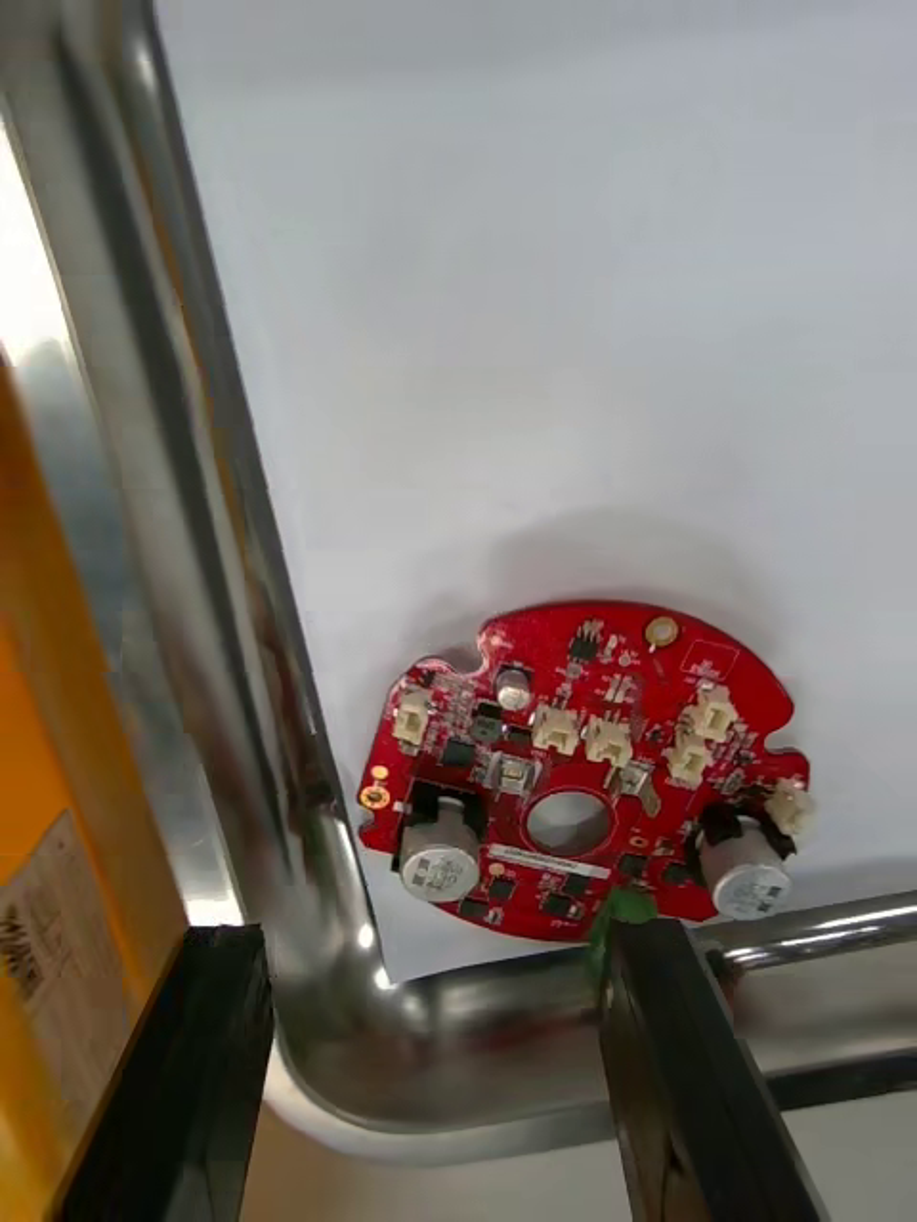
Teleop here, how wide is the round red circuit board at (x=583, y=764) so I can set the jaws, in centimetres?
9.5

